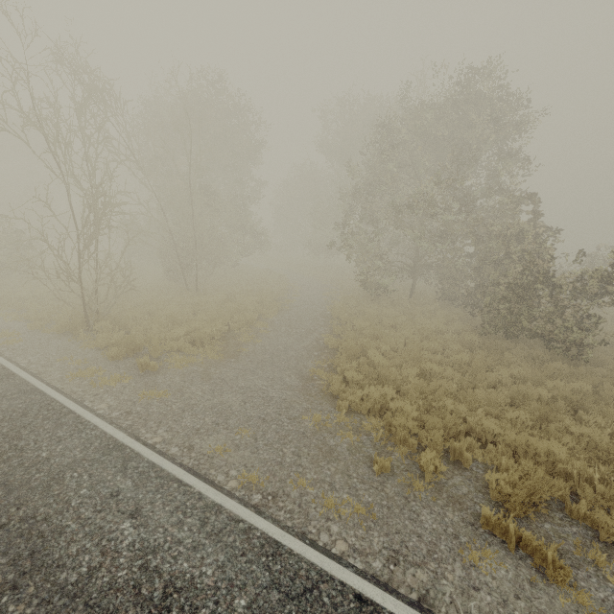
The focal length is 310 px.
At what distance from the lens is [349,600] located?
3.55 metres

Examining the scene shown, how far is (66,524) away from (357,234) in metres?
17.1

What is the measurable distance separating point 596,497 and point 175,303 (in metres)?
15.7

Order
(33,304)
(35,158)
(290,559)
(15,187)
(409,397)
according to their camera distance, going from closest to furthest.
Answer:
1. (290,559)
2. (409,397)
3. (33,304)
4. (15,187)
5. (35,158)

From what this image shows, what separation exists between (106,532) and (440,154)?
64.9 ft

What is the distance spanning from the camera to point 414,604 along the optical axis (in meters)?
3.61

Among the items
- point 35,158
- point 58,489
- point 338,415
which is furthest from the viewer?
point 35,158

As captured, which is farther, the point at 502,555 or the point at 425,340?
the point at 425,340

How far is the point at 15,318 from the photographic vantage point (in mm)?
11992

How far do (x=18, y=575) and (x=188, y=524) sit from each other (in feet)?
5.93

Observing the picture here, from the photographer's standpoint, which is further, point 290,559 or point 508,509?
point 508,509

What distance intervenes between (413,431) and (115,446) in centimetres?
578

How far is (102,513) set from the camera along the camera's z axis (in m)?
4.31

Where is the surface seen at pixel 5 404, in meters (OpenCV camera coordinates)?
(-6.47, 2.09, 6.58)

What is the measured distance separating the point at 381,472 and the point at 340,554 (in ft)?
5.96

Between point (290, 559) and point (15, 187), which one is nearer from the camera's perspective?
point (290, 559)

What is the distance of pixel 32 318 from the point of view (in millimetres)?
11859

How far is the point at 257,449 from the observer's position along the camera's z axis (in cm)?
606

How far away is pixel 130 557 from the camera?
3.78 meters

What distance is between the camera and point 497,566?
4.19 meters

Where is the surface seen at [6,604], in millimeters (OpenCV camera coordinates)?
(-3151, 3121, 3217)

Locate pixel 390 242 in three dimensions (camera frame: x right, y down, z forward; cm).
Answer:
(614, -473, 2244)

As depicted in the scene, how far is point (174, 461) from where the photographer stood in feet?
17.9
